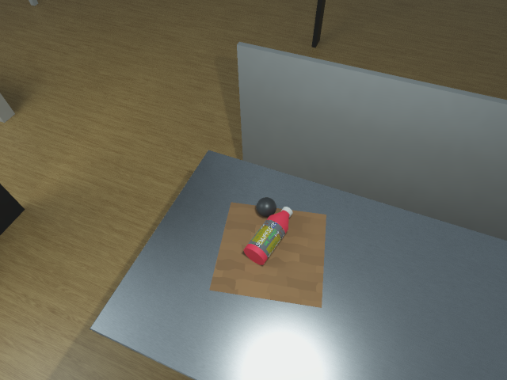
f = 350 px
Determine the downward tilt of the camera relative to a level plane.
~53°
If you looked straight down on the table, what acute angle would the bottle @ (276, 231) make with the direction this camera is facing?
~35°
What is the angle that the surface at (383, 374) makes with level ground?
~0°
